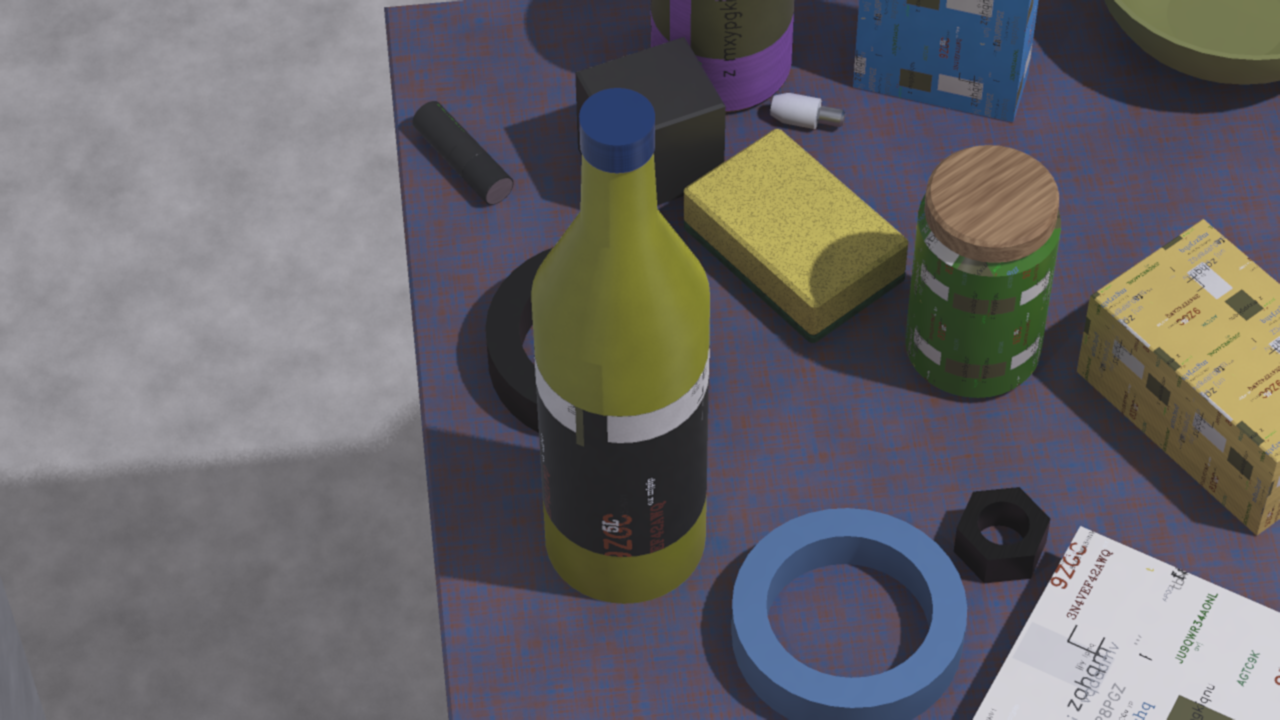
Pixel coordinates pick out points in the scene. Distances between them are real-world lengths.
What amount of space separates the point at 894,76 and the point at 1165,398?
252 millimetres

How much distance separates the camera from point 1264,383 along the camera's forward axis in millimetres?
1449

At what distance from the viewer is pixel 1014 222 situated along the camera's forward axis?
1.432 meters

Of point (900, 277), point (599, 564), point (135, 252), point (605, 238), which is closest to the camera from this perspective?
point (605, 238)

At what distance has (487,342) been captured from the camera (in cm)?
151.4

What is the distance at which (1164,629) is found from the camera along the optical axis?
141.2cm

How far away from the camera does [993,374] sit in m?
1.500

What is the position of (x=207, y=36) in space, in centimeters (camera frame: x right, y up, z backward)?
(-39.5, 29.5, -285.1)

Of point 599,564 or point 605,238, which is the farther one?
point 599,564

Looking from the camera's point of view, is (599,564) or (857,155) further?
(857,155)

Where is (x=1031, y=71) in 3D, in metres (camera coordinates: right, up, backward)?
(0.207, 0.152, -1.648)

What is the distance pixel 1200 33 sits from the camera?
165.8 cm

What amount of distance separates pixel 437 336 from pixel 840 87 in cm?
26.2

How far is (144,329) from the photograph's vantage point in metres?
2.651

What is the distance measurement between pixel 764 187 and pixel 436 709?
0.964m

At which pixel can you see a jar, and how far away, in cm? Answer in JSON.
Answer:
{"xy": [982, 271], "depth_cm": 143.8}

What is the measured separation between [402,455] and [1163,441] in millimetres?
1165

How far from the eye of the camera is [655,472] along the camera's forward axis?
137.2cm
